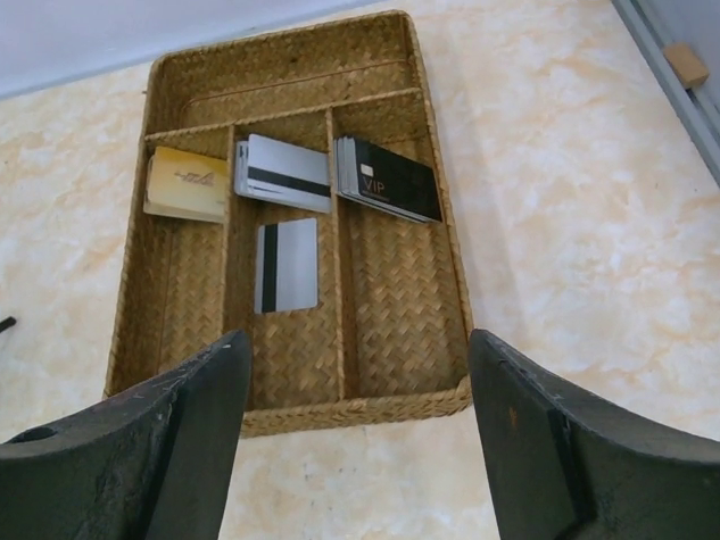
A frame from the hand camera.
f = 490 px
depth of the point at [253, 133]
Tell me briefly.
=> Maybe 17 inches.
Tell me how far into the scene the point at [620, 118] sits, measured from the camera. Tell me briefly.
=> Around 17 inches.
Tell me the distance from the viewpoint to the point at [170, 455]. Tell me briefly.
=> Roughly 3 inches.
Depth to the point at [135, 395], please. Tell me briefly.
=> Somewhere near 4 inches.
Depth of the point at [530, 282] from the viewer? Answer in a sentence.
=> The camera is 15 inches from the point at [530, 282].
